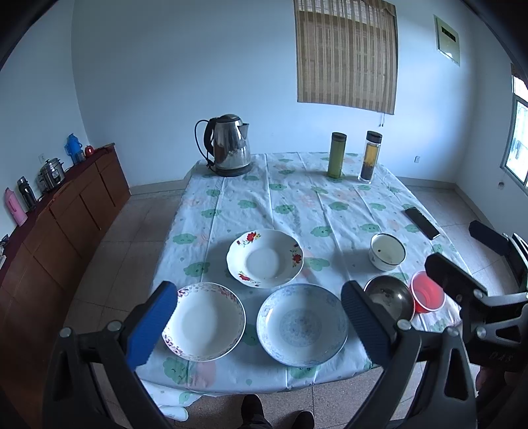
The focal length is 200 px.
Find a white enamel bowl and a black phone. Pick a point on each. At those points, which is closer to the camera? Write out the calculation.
White enamel bowl: pixel (263, 258), depth ≈ 49.1 cm
Black phone: pixel (415, 215), depth ≈ 57.9 cm
Comparison: 49.1 < 57.9
Closer: white enamel bowl
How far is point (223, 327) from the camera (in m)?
0.364
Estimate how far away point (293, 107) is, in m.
1.754
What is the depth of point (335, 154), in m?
0.721
